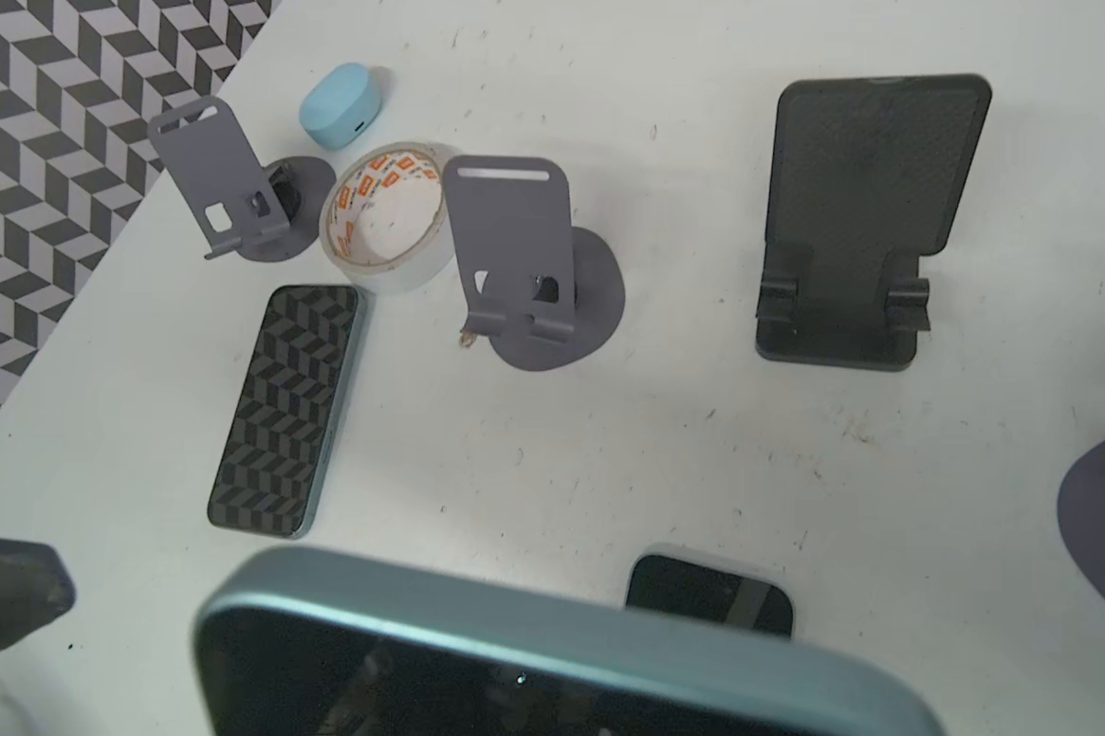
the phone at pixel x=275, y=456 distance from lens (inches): 14.4
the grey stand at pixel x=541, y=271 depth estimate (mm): 293
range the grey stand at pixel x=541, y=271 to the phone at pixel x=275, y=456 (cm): 19.1
